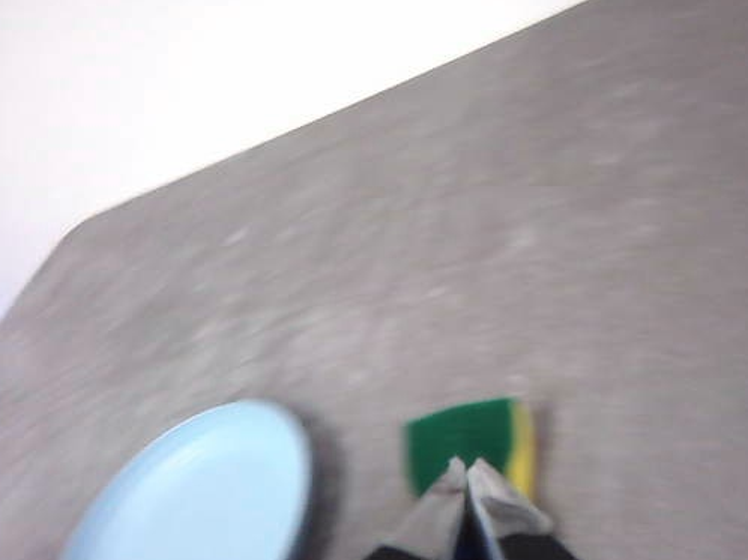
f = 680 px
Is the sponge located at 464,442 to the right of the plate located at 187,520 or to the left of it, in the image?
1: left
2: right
2
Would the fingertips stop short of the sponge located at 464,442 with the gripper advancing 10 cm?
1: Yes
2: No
1
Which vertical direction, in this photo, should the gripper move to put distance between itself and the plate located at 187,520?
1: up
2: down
1
